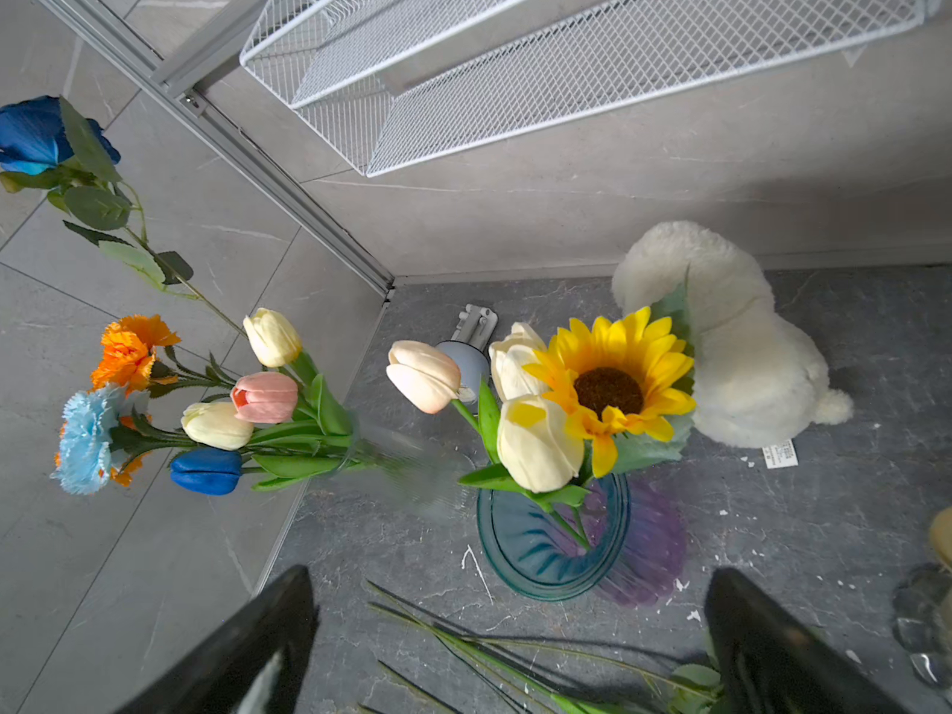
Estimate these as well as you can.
If you extend the line from the pale blue carnation near 90,408 through the pink tulip near 263,395 beyond the pink tulip near 263,395, does it keep heading left or right horizontally?
right

Pick the item nearer the photo's left edge: the pale blue carnation near 90,408 or the pink tulip near 263,395?
the pale blue carnation

